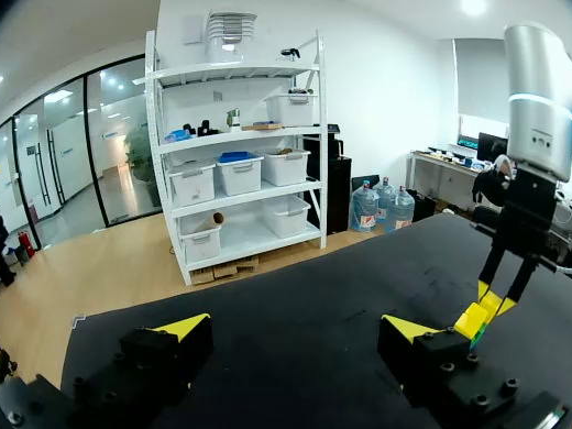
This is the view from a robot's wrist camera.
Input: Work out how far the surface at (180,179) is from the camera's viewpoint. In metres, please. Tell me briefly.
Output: Depth: 1.27m.
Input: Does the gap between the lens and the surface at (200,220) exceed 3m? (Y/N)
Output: N
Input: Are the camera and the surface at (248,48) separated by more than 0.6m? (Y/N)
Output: Y
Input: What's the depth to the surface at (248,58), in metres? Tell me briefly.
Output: It's 1.31m away.
